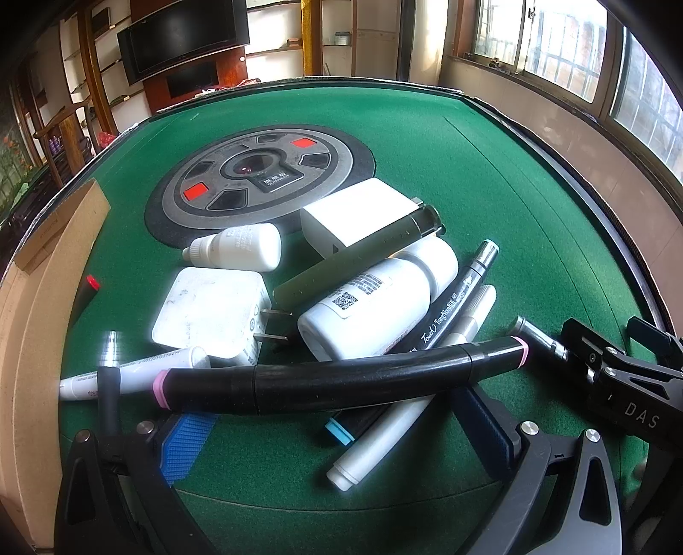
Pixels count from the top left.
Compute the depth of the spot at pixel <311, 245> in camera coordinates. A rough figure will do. about 16 cm
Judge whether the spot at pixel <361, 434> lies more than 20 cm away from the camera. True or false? false
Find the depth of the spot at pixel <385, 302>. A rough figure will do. about 10 cm
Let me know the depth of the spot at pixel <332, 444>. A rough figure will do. about 10 cm
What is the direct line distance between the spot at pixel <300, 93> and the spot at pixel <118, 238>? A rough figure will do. about 44 cm
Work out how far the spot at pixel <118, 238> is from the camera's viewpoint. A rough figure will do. about 18 cm
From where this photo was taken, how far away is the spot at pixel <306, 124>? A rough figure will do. about 29 cm
